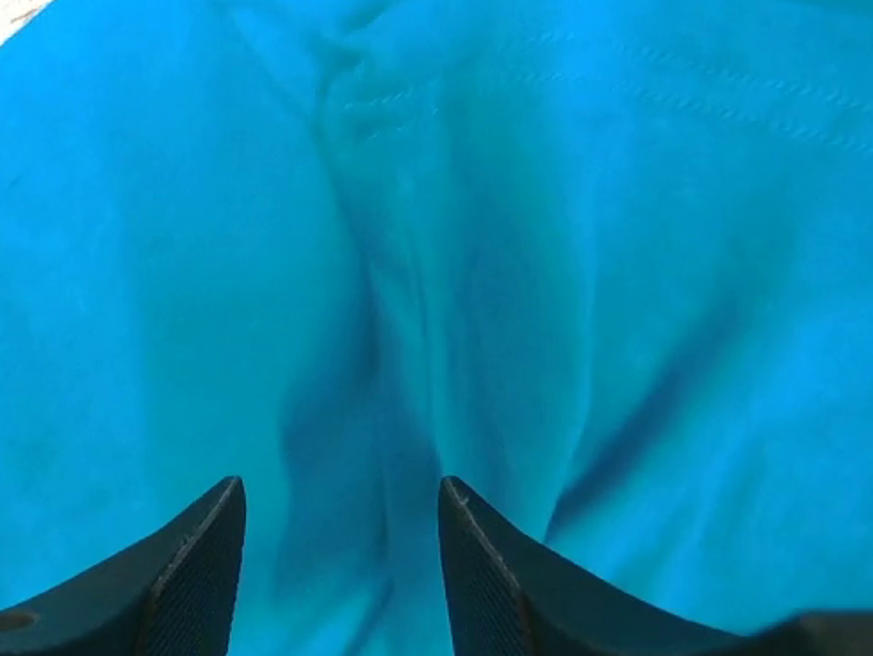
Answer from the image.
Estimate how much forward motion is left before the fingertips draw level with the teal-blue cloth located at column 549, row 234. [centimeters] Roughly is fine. About 4 centimeters.
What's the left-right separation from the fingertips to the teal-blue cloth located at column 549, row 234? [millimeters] Right: 44 millimeters.
